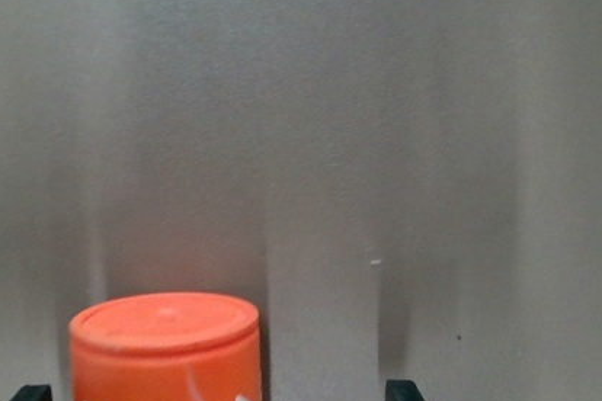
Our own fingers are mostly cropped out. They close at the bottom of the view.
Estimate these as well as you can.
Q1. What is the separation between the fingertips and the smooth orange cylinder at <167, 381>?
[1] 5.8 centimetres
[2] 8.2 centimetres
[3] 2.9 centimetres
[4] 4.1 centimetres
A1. 1

